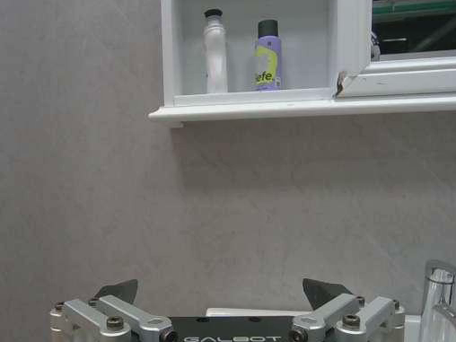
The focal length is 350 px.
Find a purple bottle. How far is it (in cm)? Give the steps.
Location: (267, 47)
Edges: (268, 20), (268, 90)
Size in the image = 90 - 20 = 70 px
Actual size ≈ 11.0 cm
Distance from the camera = focal length * actual size / size in the image = 350 * 11.0 / 70 = 55.0 cm
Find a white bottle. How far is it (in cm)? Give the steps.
Location: (215, 52)
Edges: (213, 9), (217, 92)
Size in the image = sqrt((217 - 213)^2 + (92 - 9)^2) = 83 px
Actual size ≈ 13.6 cm
Distance from the camera = focal length * actual size / size in the image = 350 * 13.6 / 83 = 57.3 cm
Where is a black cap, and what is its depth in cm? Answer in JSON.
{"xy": [267, 27], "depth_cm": 55.2}
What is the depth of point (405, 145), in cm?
61.4
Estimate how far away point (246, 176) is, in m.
0.659
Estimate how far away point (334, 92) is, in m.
0.519
